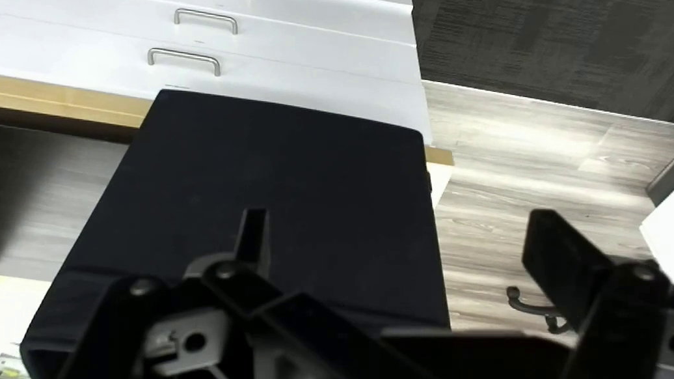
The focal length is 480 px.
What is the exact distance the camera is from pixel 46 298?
0.345 meters

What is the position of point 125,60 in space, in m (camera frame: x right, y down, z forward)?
(-0.325, -0.199, 0.712)

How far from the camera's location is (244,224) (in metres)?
0.144

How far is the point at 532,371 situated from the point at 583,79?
176.9 centimetres

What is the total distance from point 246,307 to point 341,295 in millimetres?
309

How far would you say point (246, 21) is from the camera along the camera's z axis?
0.869 meters

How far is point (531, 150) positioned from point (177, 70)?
1487 mm

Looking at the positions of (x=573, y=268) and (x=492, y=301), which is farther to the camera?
(x=492, y=301)

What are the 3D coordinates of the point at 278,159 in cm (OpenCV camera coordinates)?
(-6.2, -3.2, 49.9)

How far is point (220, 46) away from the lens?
0.791 m

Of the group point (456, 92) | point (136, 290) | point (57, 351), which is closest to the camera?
point (136, 290)

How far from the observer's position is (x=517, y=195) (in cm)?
201.5

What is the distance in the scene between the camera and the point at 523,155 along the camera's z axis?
6.096 feet

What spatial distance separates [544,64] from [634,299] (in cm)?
166.7

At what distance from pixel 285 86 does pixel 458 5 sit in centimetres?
92.8

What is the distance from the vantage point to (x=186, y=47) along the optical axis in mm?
767

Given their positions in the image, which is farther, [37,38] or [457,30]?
[457,30]

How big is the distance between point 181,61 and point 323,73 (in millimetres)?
229

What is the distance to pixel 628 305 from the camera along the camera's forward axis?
10.1 cm

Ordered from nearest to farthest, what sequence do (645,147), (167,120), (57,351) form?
(57,351) → (167,120) → (645,147)

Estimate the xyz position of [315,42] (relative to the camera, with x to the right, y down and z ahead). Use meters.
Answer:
(-0.039, -0.266, 0.859)

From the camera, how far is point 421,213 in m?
0.492

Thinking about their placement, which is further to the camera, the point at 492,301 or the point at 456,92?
the point at 492,301
